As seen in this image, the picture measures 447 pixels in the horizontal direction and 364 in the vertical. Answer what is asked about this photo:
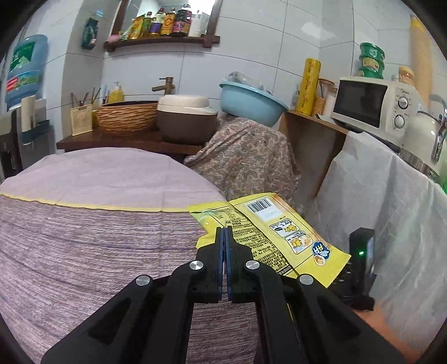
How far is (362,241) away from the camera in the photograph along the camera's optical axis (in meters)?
0.153

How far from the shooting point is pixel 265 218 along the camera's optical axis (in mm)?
151

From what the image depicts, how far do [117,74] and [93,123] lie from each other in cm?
38.7

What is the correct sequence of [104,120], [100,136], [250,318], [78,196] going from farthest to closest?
[100,136] > [104,120] > [78,196] > [250,318]

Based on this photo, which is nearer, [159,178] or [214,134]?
[159,178]

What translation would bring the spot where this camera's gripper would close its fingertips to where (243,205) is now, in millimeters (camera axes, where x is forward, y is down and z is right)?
(29, -18, 18)

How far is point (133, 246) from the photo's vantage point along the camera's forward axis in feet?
0.698

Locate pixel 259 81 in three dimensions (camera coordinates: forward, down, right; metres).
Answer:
(0.913, -0.670, 0.222)

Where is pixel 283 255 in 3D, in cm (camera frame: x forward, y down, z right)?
(12.8, 5.5, 4.9)

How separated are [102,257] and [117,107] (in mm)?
624

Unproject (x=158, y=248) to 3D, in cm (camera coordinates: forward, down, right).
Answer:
(22.1, 8.7, -9.4)

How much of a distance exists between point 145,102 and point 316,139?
1035mm

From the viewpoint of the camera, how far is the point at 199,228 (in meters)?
0.274

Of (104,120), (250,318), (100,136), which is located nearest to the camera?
(250,318)

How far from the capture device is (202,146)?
2.100 feet

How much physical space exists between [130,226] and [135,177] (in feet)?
0.531

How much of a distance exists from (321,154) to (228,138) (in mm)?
602

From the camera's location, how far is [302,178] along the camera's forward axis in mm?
1049

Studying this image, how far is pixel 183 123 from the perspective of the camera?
56.9 cm

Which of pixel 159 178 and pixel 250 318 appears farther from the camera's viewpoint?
pixel 159 178

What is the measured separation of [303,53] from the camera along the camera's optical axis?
31.54 inches

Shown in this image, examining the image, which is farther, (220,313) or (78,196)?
(78,196)

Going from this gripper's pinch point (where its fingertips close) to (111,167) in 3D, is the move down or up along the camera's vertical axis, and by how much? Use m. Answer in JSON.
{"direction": "up", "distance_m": 0.087}

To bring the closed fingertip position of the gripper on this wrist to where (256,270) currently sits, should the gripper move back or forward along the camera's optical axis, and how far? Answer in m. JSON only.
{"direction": "back", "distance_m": 0.056}

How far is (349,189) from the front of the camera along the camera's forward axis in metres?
0.431

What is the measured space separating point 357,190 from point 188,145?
60.9cm

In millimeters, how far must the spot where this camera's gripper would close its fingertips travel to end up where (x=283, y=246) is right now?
52
